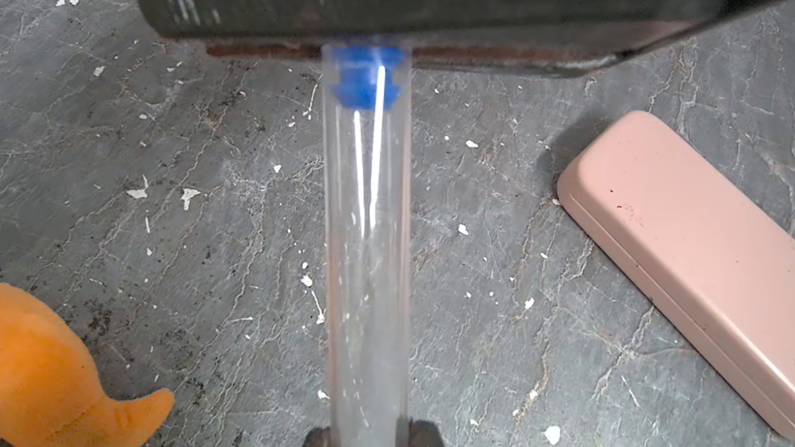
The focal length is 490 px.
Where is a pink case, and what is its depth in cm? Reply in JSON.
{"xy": [757, 304], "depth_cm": 23.0}
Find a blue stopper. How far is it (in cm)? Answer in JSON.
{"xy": [361, 63], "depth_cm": 7.6}
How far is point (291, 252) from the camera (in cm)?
24.1
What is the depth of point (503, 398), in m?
0.225
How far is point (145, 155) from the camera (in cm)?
25.2
